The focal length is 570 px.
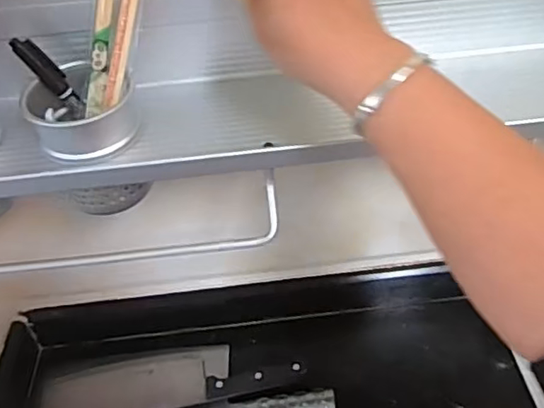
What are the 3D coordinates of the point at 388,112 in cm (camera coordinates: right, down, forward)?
(6.0, -4.8, 28.6)

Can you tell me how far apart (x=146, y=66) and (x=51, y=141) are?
0.096 m

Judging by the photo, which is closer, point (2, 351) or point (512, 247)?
point (512, 247)

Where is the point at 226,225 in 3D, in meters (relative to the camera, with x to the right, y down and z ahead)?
(-0.050, 0.022, 0.641)

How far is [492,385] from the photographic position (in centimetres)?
62.6

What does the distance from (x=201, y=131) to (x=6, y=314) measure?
14.10 inches

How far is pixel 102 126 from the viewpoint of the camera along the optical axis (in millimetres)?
402

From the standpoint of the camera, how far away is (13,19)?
16.03 inches

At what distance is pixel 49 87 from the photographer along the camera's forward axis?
40.2cm

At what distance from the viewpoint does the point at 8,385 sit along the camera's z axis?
63.7 centimetres

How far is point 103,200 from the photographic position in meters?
0.428

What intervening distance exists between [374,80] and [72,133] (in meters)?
0.218

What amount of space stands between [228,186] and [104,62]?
10.05 inches

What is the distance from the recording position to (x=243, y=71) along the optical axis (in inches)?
17.46

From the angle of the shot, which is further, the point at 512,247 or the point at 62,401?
the point at 62,401

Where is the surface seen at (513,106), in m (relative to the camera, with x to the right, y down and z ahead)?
(0.184, -0.075, 0.415)

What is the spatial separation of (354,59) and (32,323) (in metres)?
0.535

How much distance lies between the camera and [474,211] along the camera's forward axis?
0.269m

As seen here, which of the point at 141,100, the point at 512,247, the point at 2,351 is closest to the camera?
the point at 512,247

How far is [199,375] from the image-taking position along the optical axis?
2.099 feet

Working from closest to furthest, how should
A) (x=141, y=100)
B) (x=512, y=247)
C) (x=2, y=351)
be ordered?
(x=512, y=247) < (x=141, y=100) < (x=2, y=351)

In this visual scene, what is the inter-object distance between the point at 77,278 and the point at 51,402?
0.132 meters
